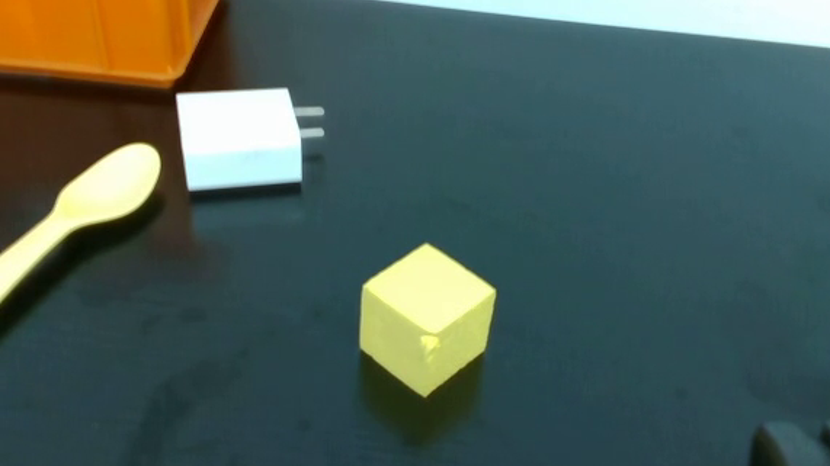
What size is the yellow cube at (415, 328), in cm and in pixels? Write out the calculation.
Actual size ≈ 5.2 cm
Endpoints: (385, 369), (463, 266)
Apparent size = √((463 − 385)² + (369 − 266)²) = 129 px
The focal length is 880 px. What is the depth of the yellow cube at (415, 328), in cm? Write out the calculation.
Distance = focal length × actual size / apparent size = 880 × 5.2 / 129 = 35.5 cm
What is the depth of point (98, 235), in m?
0.392
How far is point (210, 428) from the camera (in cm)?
32.3
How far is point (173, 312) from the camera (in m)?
0.363
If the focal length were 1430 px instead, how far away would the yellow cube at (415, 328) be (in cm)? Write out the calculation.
Distance = focal length × actual size / apparent size = 1430 × 5.2 / 129 = 57.6 cm
